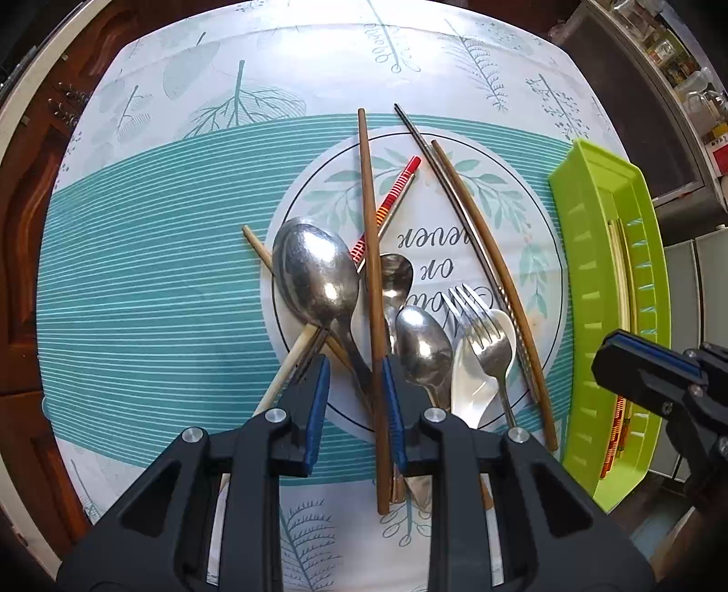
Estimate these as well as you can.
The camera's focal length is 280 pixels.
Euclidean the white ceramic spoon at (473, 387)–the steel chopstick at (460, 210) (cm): 10.5
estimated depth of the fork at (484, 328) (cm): 14.0
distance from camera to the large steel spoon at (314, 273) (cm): 13.1
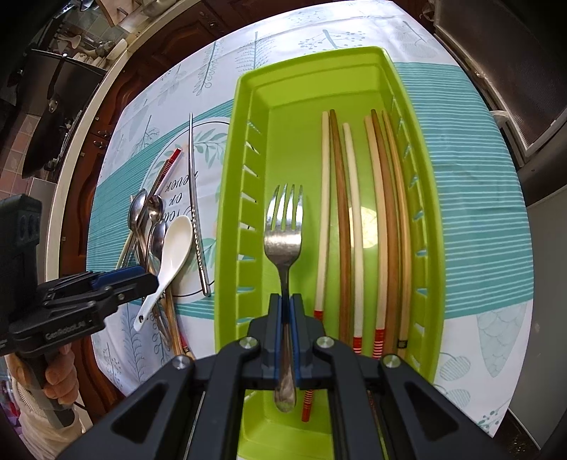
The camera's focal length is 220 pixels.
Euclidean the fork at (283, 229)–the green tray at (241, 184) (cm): 4.6
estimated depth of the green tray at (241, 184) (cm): 13.8
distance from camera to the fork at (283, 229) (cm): 12.0
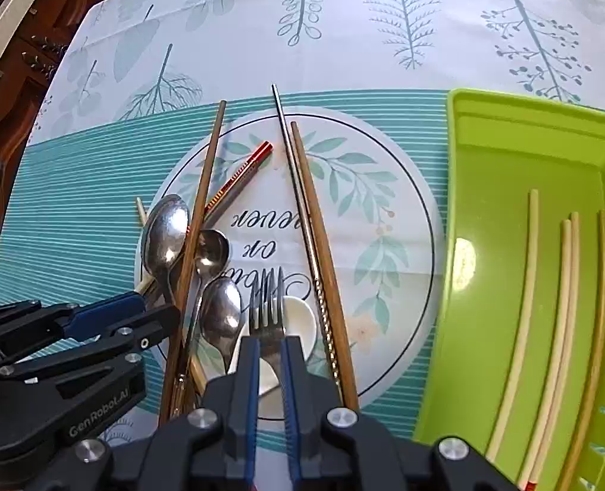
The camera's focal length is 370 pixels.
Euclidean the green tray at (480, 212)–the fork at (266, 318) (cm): 13.3
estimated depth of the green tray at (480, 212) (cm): 18.6
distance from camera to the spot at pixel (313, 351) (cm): 19.7
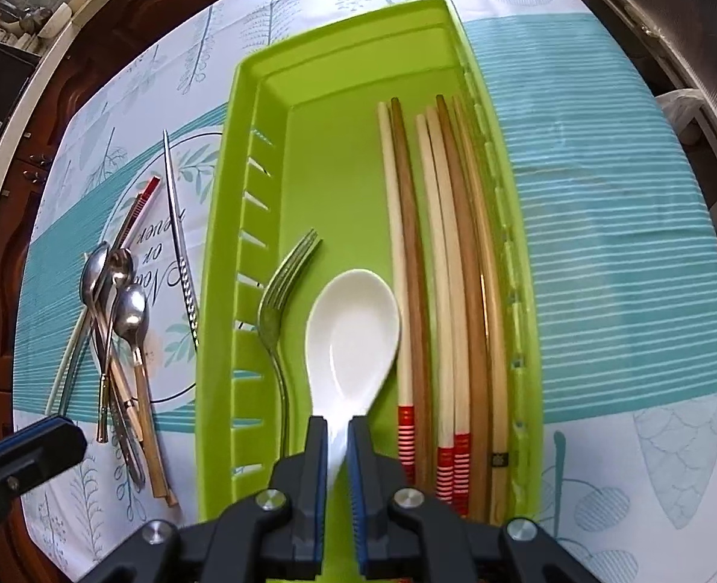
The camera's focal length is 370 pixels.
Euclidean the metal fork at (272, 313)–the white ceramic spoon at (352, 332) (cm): 3.9
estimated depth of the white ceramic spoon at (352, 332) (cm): 15.1
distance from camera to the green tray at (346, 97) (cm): 19.3
